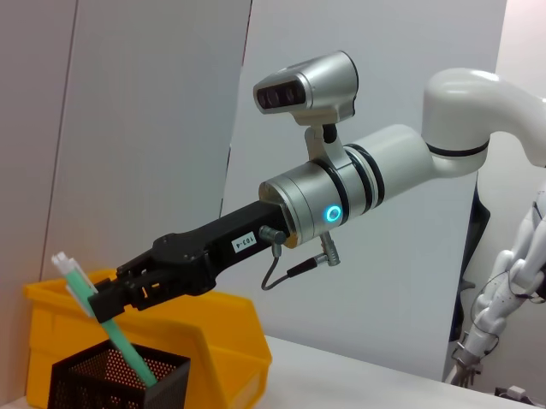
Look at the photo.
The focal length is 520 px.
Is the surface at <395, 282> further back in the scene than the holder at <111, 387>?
Yep
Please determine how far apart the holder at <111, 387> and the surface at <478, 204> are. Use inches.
96.5 inches
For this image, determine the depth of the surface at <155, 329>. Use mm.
456 millimetres
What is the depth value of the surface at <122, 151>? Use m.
0.619 metres
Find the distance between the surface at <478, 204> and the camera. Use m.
2.529 metres
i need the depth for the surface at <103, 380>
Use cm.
34.1 centimetres
